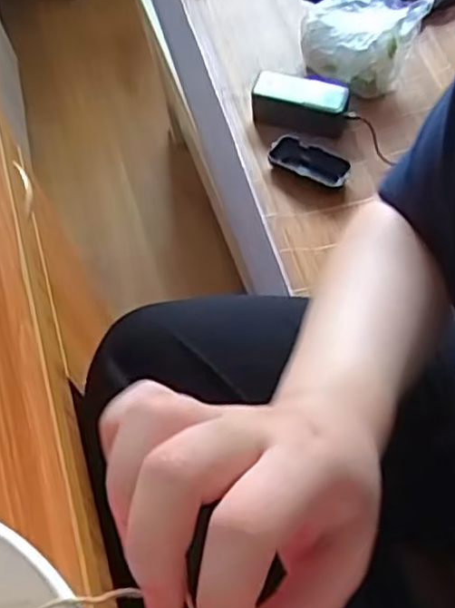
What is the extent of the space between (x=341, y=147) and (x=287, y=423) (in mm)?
721

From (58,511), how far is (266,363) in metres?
0.219

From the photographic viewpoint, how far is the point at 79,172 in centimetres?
140.9

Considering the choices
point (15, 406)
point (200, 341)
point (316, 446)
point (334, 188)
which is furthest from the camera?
point (334, 188)

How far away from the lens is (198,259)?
1.597 meters

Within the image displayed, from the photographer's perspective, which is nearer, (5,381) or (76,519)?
(76,519)

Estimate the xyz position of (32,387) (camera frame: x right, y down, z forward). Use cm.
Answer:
(-10.9, 4.8, 38.3)

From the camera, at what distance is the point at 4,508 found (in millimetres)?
345

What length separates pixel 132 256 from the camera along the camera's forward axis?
1.531m

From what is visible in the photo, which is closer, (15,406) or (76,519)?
(76,519)

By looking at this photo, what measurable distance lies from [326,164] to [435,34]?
0.288 m

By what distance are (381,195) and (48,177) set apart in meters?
1.071

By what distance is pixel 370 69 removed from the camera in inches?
35.19

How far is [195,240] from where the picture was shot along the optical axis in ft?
5.185

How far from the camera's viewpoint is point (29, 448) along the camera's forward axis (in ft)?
1.179

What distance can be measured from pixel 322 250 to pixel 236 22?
43.0 cm

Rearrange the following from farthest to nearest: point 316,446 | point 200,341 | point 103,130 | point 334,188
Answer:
1. point 103,130
2. point 334,188
3. point 200,341
4. point 316,446

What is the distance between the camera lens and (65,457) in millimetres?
357

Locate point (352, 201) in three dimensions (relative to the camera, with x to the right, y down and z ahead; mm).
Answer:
(166, -134, 858)

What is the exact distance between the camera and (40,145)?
1.349 metres

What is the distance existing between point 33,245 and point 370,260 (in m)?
0.312

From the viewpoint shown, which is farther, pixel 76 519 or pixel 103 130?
pixel 103 130

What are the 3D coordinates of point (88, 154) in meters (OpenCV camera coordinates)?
(-0.279, -0.303, 1.398)
